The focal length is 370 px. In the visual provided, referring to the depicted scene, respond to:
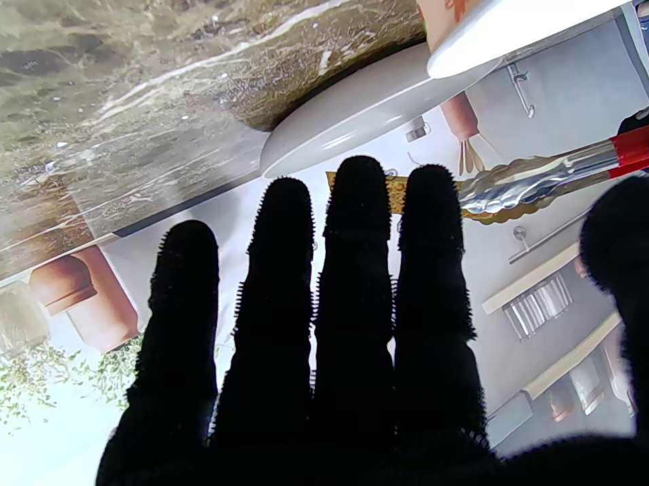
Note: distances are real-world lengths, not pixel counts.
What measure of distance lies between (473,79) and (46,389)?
0.726 meters

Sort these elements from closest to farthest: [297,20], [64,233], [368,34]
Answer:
[297,20]
[368,34]
[64,233]

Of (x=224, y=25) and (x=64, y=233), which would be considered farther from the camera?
(x=64, y=233)

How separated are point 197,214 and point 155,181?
30.2cm

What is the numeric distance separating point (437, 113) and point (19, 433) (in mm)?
900

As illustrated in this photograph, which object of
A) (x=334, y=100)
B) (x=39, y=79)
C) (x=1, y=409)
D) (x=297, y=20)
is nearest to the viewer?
(x=39, y=79)

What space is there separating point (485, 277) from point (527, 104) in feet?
1.340

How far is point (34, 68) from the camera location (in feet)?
0.406

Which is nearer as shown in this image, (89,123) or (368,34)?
(89,123)

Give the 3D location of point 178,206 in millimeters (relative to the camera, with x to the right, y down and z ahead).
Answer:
(-226, -57, 592)

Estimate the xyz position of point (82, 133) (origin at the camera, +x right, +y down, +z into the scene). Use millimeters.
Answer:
(-116, -53, 185)

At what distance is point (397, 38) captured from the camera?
9.93 inches

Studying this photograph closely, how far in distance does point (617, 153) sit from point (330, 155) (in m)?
0.299

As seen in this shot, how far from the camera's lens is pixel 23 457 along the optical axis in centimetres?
56.7

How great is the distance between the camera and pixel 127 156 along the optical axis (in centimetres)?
24.5

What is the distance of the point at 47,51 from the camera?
119 millimetres

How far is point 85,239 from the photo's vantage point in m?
0.481

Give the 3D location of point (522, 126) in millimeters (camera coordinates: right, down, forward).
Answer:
(443, -260, 793)

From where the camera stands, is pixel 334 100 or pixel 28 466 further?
pixel 28 466

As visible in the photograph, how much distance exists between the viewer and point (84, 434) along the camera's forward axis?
0.589m

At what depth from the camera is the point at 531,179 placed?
11.38 inches

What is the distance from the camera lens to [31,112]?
14.8cm

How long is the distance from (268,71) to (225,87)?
0.025 metres
